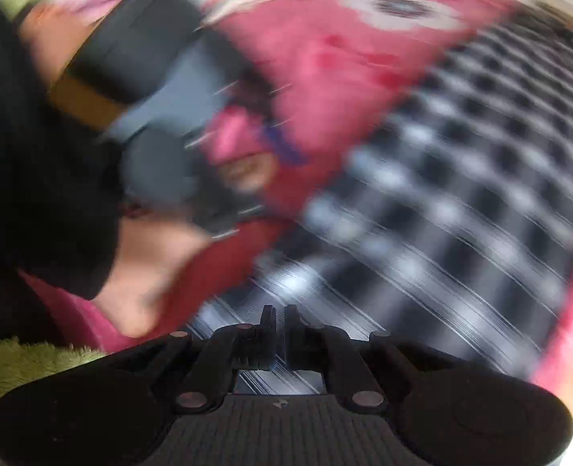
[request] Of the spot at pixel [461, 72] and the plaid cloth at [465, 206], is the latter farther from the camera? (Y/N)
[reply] N
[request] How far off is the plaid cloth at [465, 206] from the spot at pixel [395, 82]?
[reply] It's about 0.188 m.
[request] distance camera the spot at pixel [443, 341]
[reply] Roughly 0.184 m.
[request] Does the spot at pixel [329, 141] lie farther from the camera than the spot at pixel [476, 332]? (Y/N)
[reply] Y
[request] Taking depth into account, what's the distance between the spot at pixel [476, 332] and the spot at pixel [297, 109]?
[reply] 0.286 m or so.
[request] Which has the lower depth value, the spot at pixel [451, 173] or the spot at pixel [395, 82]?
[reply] Should be the spot at pixel [451, 173].
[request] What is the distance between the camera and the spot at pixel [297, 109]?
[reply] Roughly 0.324 m.
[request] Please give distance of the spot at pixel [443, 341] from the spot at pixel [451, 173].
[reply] Estimated: 0.145 m.
